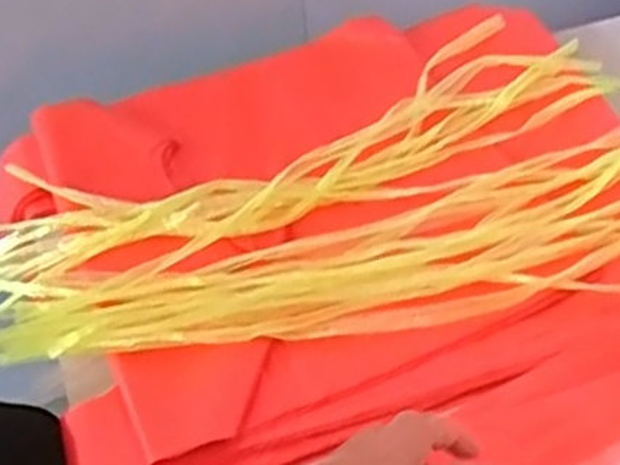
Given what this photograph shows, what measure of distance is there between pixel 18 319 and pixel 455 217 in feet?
1.001

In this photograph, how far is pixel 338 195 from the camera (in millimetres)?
687

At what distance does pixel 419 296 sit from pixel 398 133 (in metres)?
0.165

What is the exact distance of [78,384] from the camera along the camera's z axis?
603mm

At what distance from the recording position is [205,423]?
1.822 ft

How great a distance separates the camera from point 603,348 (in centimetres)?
56.2

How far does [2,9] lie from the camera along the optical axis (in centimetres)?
84.5

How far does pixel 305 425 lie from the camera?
1.845 feet

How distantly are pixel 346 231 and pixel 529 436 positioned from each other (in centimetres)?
21.2

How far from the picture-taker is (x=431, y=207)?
2.177 ft

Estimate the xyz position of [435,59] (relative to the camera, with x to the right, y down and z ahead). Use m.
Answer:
(0.108, -0.144, 0.782)

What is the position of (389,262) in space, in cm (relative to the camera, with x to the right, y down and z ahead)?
(5.6, 2.2, 63.2)

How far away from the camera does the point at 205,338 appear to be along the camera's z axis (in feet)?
1.935

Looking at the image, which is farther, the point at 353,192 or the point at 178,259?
the point at 353,192

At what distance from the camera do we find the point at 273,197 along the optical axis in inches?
26.03

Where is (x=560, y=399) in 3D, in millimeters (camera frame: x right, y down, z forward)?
(152, 101, 534)

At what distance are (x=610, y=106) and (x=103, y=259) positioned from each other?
1.350 feet

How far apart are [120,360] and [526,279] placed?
0.274 m

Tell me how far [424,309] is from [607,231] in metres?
0.141
